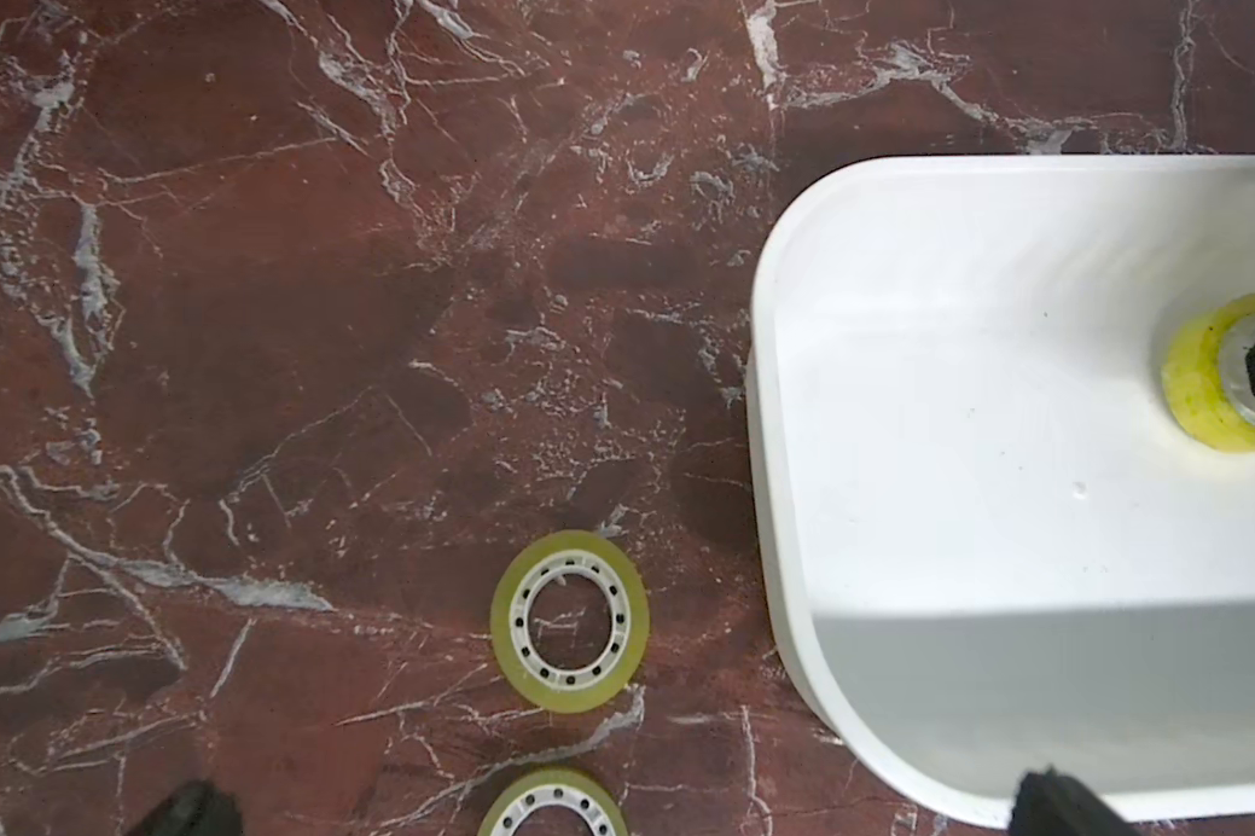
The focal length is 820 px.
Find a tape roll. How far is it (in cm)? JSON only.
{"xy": [574, 553], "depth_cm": 24.2}
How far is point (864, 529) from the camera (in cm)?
26.4
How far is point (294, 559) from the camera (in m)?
0.251
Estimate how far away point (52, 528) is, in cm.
24.8
